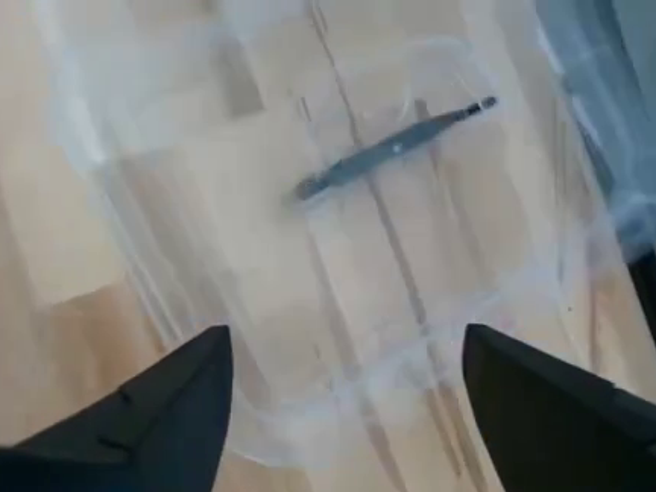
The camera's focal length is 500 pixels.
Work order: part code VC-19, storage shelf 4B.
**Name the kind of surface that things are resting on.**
They are resting on a light brown wooden surface with visible planks or grain.

**If the end effector wanted to touch the thin dark rod seen at 394,145, how should it shift along each of its own axes? Reply in plain English.**
To land the fingertips on the thin dark rod seen at 394,145, translate the gripper 3.7 cm right, 2.7 cm up and 16.9 cm forward.

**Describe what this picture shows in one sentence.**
A blurry view from above, between two dark gripper fingers, shows a clear plastic container with a slim dark grey tool in it, on a light wooden surface.

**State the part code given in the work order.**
The part code is VC-19.

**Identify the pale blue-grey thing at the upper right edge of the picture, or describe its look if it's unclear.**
It's a blurry, pale blue-grey, partly see-through object that looks like plastic, but exactly what it is isn't clear.

